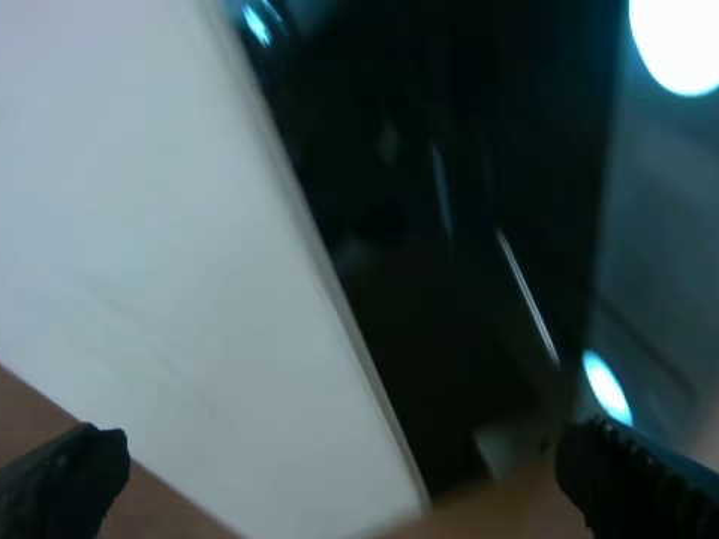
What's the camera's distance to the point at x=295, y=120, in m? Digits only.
0.494

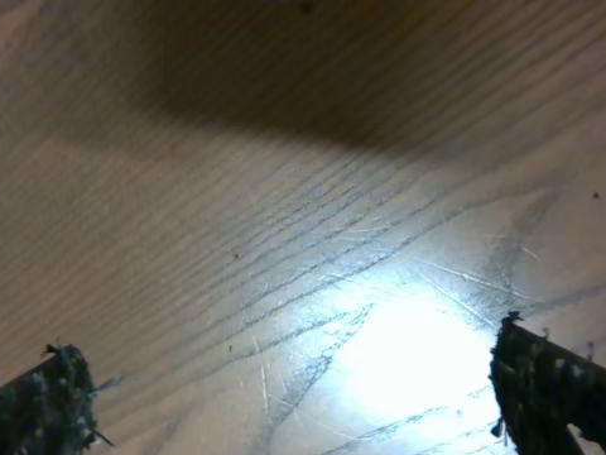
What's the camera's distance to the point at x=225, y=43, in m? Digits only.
0.158

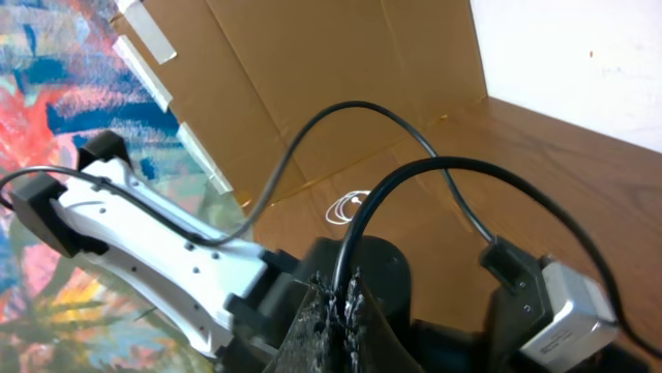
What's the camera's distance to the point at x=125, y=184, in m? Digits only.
0.284

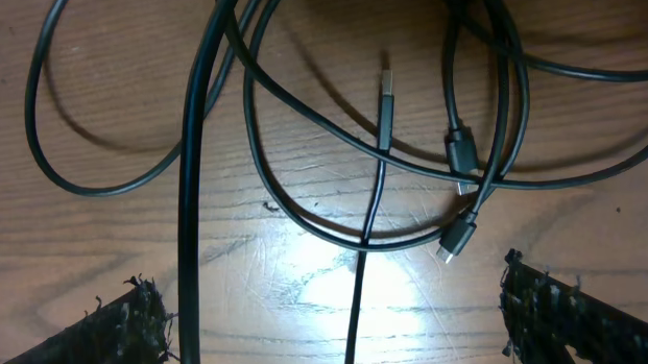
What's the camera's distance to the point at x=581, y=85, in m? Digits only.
0.170

